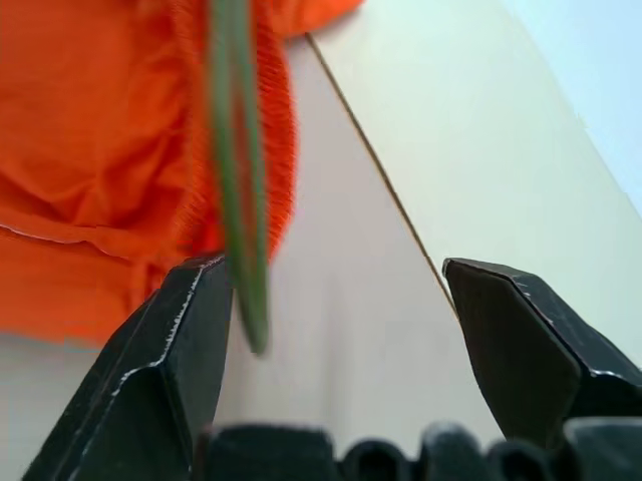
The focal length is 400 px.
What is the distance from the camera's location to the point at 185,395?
0.205ft

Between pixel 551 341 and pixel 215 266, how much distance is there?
62 mm

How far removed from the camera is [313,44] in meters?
0.278

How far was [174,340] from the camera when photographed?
60 millimetres

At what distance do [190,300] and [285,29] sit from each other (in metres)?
0.240

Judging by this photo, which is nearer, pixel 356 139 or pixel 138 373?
pixel 138 373

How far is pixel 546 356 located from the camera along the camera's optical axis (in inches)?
2.49

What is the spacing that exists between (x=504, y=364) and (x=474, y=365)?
0.54 inches

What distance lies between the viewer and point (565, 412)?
0.198 feet

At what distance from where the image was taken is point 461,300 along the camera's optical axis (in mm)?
94

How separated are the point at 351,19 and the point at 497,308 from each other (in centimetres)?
28.1

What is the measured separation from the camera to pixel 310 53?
276mm

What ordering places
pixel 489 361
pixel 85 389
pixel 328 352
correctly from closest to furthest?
pixel 85 389 < pixel 489 361 < pixel 328 352

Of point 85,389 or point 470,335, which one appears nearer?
point 85,389

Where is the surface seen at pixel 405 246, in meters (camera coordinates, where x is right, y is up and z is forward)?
(0.058, -0.004, 0.257)

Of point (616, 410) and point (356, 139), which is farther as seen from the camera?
point (356, 139)

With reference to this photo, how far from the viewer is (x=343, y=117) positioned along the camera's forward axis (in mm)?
271

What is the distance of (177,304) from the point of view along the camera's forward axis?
6.7 cm

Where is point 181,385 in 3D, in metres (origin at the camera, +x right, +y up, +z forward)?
(-0.021, -0.022, 0.061)

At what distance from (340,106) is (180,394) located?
0.244 m

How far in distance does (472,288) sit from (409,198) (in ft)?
0.616

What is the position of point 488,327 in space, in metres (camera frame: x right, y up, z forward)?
(0.035, -0.018, 0.080)

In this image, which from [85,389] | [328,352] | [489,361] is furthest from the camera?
[328,352]
